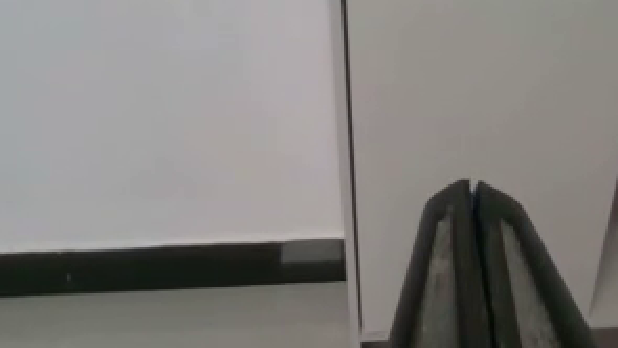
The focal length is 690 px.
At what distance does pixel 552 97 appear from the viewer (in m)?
0.53

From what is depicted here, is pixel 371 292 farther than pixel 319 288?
No

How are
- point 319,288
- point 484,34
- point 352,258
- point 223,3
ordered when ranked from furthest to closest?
point 319,288 → point 223,3 → point 352,258 → point 484,34

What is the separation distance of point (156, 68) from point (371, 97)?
36.1 cm

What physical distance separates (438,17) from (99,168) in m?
0.52

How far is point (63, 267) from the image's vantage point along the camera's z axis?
937 millimetres

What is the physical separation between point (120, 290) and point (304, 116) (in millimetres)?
352

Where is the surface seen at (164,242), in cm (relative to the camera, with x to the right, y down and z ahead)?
(-18.2, 9.0, 92.3)

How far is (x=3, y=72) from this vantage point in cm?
82.1

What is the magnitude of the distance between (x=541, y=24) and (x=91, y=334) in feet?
2.23

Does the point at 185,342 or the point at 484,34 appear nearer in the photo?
the point at 484,34

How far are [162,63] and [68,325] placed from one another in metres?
0.37

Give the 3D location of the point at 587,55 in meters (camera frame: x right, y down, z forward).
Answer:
(0.214, -0.092, 0.510)

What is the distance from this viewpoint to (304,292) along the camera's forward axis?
92.4cm

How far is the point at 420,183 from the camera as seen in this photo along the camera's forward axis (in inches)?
22.27

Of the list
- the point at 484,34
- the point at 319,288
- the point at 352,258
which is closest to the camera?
the point at 484,34

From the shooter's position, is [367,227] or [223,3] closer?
[367,227]

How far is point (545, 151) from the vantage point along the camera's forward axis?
55.4 centimetres

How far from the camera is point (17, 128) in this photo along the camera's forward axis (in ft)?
2.81

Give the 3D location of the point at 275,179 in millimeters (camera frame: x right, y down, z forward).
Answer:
(-38, 8, 874)

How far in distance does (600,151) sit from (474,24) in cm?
16.4

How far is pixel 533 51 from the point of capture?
508 mm

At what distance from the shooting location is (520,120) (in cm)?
53.8
